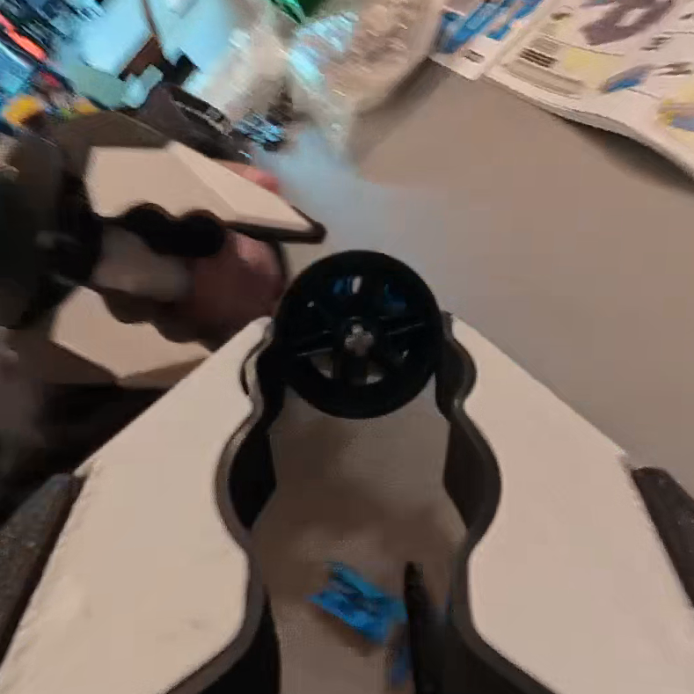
The camera is separated from the spot at pixel (108, 376) by 9.4 inches.
Of the spot at pixel (420, 479) and the spot at pixel (395, 228), the more distant from the viewpoint is the spot at pixel (395, 228).
From the viewpoint of this photo, the spot at pixel (170, 456) is 3.8 inches away.
In this image, the depth of the spot at pixel (641, 114) is roughly 10.7 inches.
The distance from the camera to the spot at pixel (394, 384) is 4.9 inches.
The actual distance between the spot at pixel (641, 114) and the spot at pixel (394, 384) is close to 8.1 inches.
Measured point to point, the spot at pixel (170, 456) and the spot at pixel (418, 24) are 15.2 inches apart.
